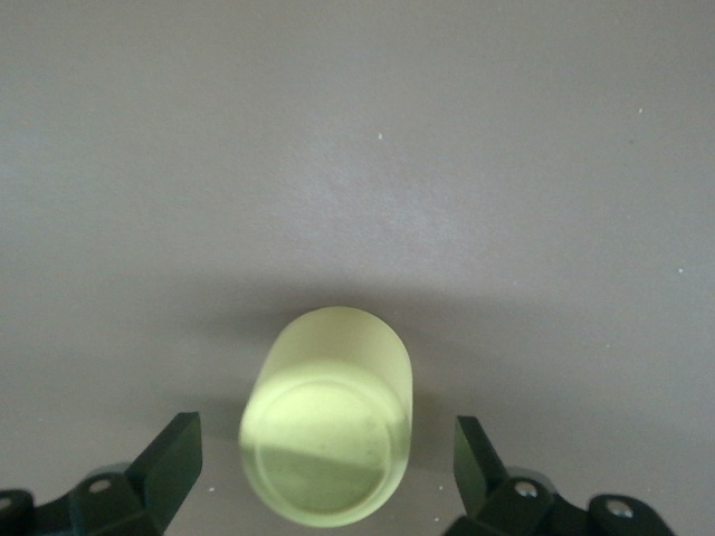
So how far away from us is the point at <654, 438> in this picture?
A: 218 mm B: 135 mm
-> A
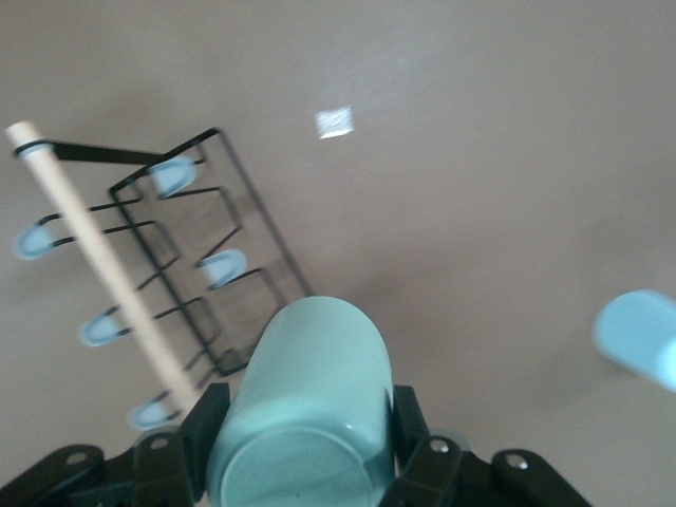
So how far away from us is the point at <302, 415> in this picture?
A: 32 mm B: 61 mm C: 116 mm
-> C
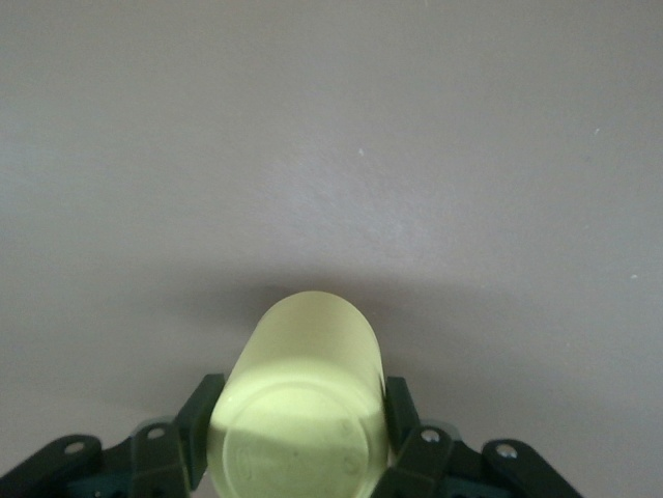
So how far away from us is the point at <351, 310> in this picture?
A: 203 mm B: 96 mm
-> A
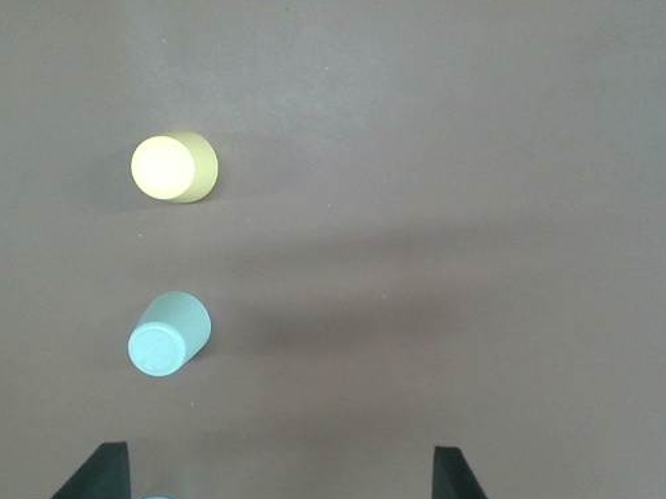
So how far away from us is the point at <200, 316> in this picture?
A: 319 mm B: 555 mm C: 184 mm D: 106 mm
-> B
